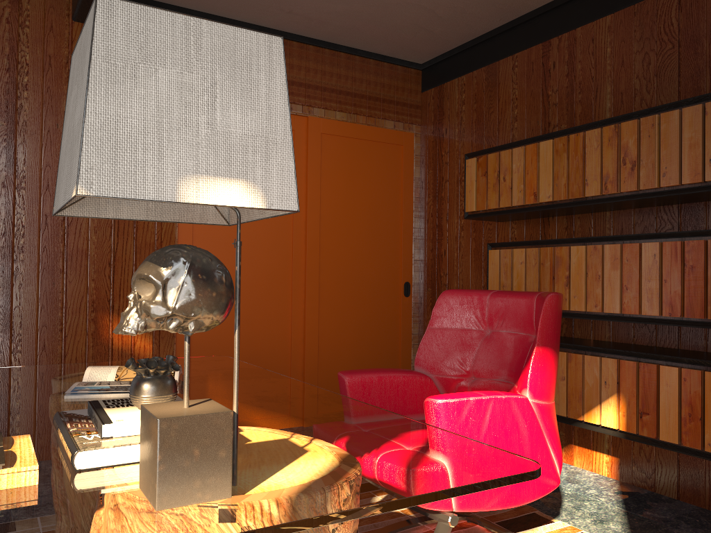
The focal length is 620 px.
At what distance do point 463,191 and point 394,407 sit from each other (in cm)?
221

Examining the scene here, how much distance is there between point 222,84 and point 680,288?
223cm

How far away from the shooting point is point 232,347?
3835 millimetres

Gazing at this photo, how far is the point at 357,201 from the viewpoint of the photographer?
4.29 m

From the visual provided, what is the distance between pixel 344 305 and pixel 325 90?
1.45 metres

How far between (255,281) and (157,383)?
2.63m

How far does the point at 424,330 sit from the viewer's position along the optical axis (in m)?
4.46

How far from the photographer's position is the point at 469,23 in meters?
3.80

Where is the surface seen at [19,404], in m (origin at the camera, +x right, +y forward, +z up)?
(-0.92, 1.69, -0.38)

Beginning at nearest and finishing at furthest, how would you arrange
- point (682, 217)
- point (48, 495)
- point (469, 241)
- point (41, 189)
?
point (48, 495) < point (682, 217) < point (41, 189) < point (469, 241)

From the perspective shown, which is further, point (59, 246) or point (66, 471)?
point (59, 246)

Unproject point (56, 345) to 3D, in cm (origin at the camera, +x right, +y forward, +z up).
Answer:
(-159, 328, -42)

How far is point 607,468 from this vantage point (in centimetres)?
313

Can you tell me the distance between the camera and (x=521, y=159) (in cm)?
326

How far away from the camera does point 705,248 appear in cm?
243

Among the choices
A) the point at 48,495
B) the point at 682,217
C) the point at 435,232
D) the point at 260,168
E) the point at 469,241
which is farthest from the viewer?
the point at 435,232

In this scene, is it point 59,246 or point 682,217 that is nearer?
point 682,217

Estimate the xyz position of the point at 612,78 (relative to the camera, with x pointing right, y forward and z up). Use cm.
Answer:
(132, 316, 96)

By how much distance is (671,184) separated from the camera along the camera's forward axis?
2.54m

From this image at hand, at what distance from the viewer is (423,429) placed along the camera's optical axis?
1.46m

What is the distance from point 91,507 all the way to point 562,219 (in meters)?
2.98

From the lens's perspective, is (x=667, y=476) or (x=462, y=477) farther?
(x=667, y=476)

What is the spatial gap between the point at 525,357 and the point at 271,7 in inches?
102
